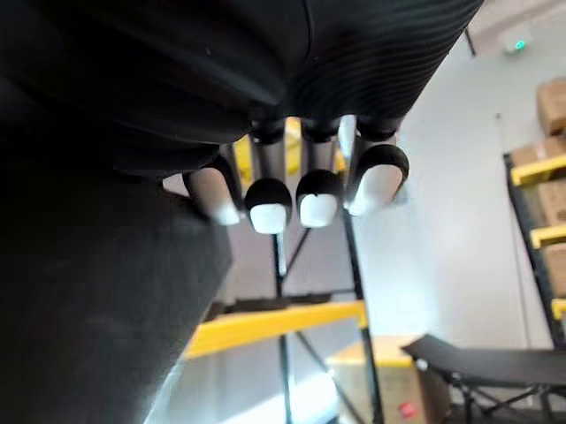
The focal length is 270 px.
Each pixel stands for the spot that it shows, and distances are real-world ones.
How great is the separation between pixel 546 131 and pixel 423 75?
1831 millimetres

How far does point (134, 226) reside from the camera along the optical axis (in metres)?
0.081

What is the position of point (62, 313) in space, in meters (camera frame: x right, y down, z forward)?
(-0.049, 0.021, 0.061)

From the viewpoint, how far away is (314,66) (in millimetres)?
68

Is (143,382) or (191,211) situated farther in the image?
(191,211)

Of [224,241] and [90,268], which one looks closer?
[90,268]

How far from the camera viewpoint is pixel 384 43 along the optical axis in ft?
0.199

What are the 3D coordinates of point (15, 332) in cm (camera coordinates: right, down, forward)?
(-5.4, 2.3, 5.5)

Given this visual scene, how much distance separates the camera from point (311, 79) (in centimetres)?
7.2

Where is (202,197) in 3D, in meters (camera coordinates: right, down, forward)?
(-0.030, -0.010, 0.110)

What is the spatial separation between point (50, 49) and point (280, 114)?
6.2 cm

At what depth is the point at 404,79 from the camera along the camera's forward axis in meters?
0.069

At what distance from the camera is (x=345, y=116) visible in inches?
3.55

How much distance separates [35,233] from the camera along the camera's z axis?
6.2 cm

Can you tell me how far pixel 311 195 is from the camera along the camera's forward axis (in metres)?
0.110

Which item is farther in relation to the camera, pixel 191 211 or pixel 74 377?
pixel 191 211

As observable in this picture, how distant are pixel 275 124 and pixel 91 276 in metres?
0.074

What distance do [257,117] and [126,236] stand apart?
0.057m

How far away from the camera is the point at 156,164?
0.219 feet

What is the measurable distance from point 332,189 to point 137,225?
7.3 centimetres

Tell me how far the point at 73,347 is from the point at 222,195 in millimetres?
69
